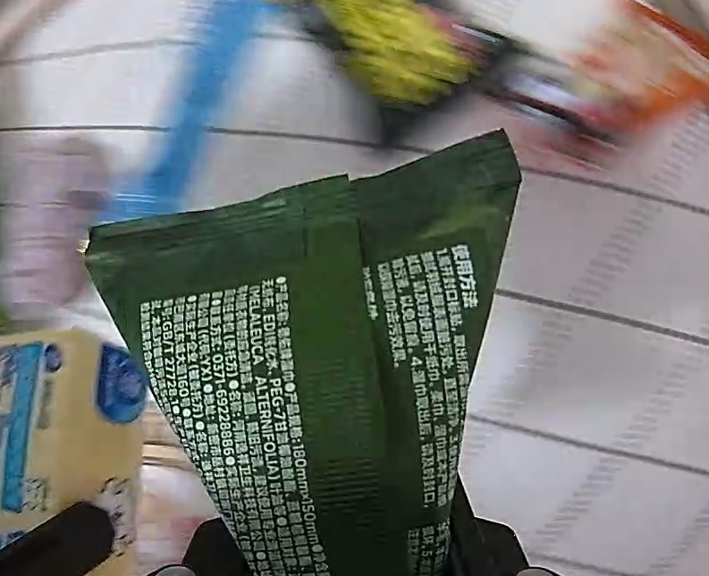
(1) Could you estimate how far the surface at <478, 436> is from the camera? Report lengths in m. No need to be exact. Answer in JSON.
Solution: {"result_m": 0.24}
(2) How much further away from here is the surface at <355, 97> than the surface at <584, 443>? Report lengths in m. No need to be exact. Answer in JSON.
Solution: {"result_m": 0.04}
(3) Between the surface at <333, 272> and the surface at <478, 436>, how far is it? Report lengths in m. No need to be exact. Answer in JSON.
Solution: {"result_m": 0.19}
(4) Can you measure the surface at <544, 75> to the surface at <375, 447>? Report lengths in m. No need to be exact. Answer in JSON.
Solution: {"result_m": 0.23}
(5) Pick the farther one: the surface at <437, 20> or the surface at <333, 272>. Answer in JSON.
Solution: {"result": "surface at <437, 20>"}
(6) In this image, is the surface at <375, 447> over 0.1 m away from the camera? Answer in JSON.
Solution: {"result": false}
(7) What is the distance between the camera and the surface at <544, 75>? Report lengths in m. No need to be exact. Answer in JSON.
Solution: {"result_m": 0.24}
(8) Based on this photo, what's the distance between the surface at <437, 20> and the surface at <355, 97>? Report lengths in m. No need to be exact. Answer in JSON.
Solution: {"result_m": 0.06}
